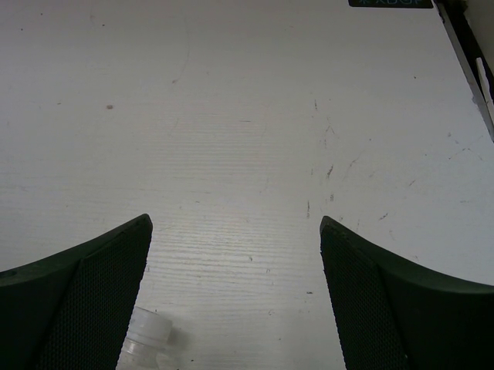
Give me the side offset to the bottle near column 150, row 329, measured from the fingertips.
51 mm left
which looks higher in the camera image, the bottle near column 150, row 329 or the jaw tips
the jaw tips
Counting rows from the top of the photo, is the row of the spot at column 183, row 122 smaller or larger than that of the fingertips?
smaller
